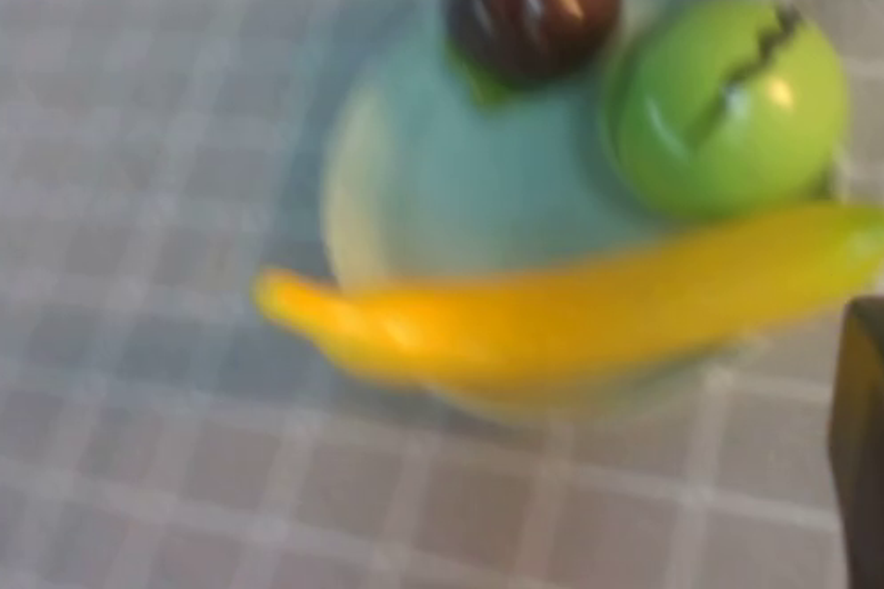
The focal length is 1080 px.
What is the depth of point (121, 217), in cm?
45.8
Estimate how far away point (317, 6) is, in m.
0.472
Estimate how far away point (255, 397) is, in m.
0.407
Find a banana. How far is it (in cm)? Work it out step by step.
Position in the image: (603, 314)
Endpoints: (310, 339), (882, 269)
Size in the image = √((882 - 310)² + (339 - 269)²) = 576 px
Physical size ≈ 17.4 cm
Depth = focal length · physical size / size in the image = 1080 · 17.4 / 576 = 32.6 cm
